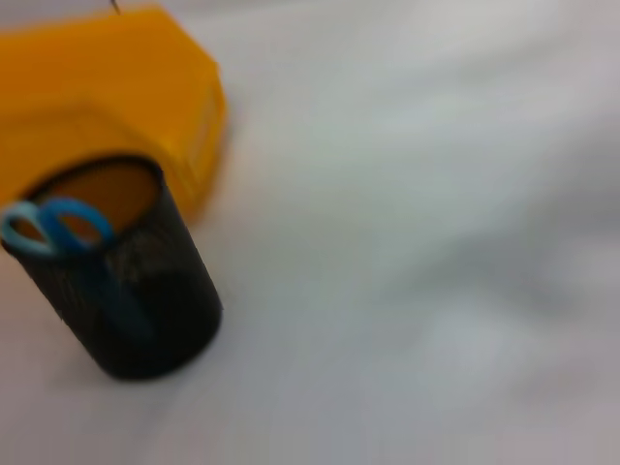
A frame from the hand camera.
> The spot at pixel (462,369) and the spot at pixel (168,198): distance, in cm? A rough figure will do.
17cm.
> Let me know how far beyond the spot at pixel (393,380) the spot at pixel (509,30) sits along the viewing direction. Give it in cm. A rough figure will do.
25cm.
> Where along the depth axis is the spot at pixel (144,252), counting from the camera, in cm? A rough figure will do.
28cm.
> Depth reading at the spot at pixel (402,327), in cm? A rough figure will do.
32cm.
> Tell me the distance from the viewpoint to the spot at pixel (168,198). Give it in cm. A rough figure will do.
29cm.
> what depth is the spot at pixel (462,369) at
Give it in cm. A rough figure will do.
29cm.
